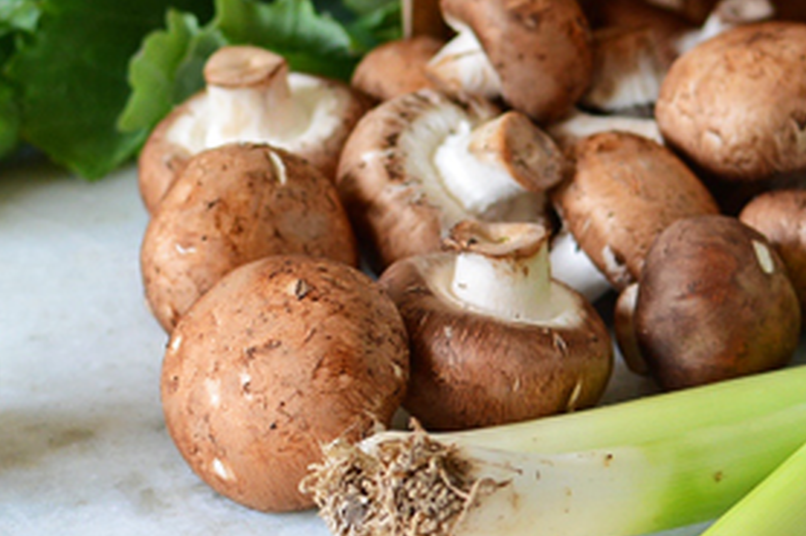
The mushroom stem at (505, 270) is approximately 2.1 cm in width.
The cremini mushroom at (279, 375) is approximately 5.0 cm in width.
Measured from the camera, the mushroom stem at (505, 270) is 42.7 cm away.
